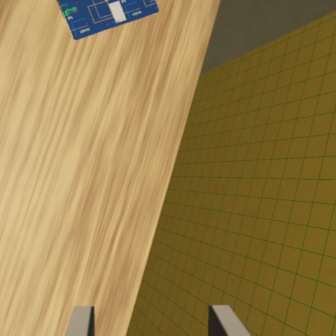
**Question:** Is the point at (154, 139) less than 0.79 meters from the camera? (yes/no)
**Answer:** yes

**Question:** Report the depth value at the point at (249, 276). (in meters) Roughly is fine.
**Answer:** 0.62

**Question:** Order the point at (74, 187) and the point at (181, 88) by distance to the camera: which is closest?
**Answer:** point at (74, 187)

